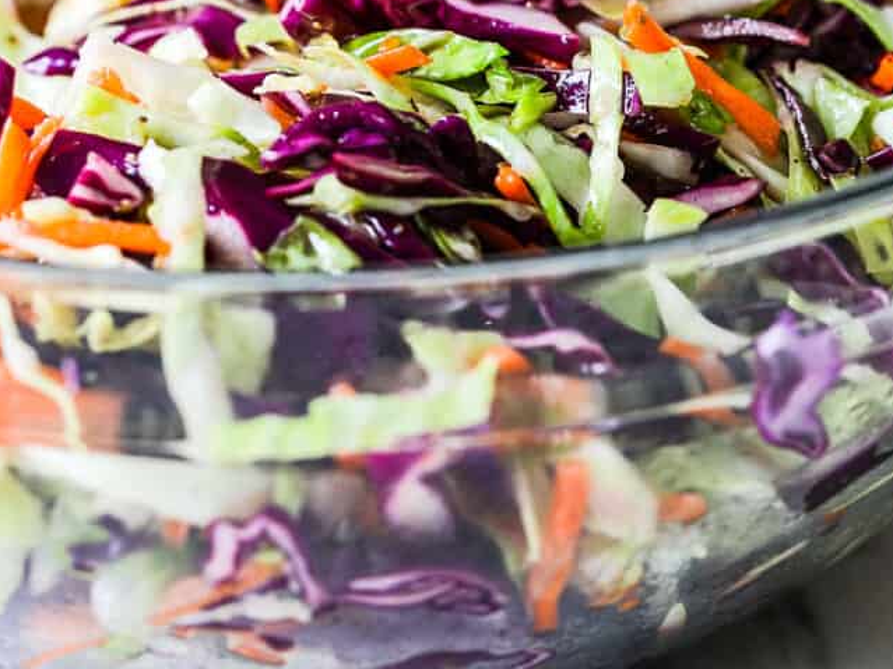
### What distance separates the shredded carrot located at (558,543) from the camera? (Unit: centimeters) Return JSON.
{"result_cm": 60.2}

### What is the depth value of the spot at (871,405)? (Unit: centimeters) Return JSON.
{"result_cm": 62.4}

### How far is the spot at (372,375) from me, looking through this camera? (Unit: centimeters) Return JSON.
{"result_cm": 57.3}

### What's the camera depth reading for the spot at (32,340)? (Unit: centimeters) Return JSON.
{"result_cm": 57.4}

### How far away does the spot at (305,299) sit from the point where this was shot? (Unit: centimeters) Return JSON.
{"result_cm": 55.9}

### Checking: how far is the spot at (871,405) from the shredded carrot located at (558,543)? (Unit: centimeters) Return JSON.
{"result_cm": 7.7}

